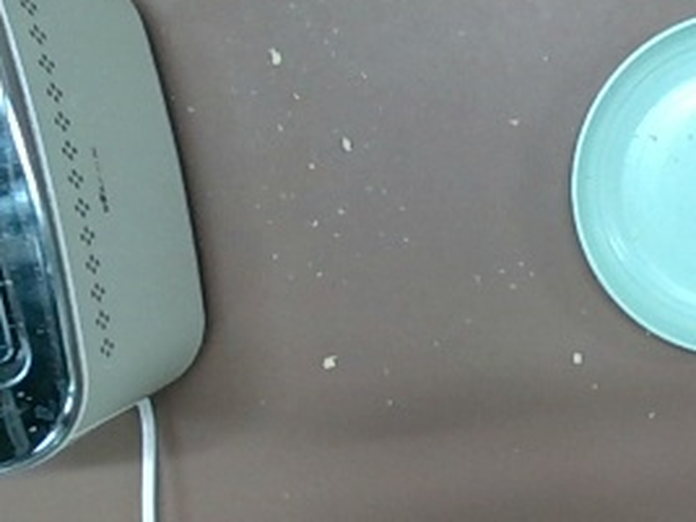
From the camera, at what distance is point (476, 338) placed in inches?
23.96

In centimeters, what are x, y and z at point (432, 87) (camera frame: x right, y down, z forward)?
(5.1, -10.2, 59.5)

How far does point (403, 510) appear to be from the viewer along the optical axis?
63.1cm

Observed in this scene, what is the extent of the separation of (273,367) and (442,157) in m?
0.166

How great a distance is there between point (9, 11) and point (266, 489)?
322 mm

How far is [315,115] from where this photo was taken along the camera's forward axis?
612 mm

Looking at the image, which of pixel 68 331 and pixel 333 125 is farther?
pixel 333 125

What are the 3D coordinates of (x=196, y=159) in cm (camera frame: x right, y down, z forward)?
(-8.7, -6.0, 62.9)

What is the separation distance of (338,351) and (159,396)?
11.6cm

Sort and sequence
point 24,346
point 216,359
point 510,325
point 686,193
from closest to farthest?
point 24,346
point 686,193
point 510,325
point 216,359

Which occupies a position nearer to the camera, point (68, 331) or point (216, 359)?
point (68, 331)

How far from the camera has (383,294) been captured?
0.617 m

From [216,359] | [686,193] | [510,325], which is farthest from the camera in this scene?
[216,359]

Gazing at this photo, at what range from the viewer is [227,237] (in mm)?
632

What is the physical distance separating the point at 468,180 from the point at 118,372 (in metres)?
0.224

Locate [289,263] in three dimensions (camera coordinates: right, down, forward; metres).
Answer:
(-0.033, 0.002, 0.626)

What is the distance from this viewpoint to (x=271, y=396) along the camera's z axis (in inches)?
25.17

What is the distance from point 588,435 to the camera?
1.974 feet

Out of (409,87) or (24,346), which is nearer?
(24,346)

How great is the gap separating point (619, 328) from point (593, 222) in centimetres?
7.0

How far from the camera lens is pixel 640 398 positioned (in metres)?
0.592

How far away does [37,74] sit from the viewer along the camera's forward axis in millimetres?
475

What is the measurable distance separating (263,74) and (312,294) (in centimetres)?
13.4
